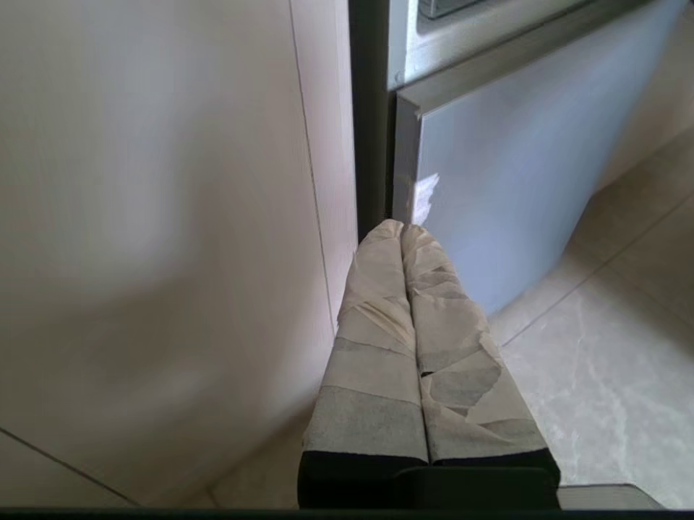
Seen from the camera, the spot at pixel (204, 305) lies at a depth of 24.7 in.
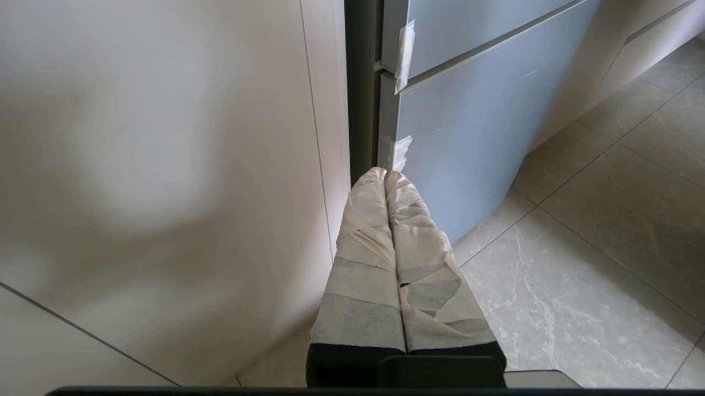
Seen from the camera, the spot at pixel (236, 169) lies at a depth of 20.9 in.
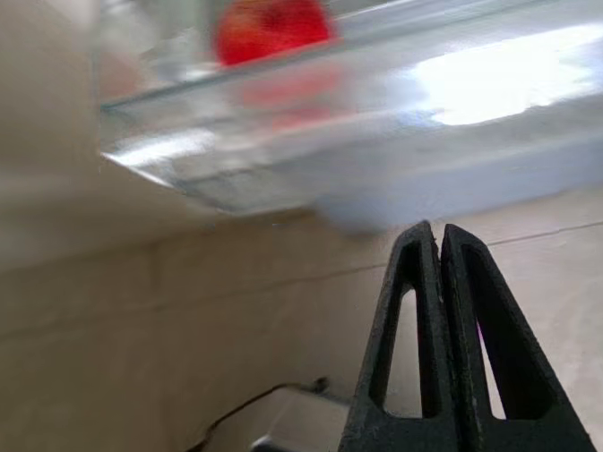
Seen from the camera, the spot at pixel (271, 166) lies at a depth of 13.8 in.
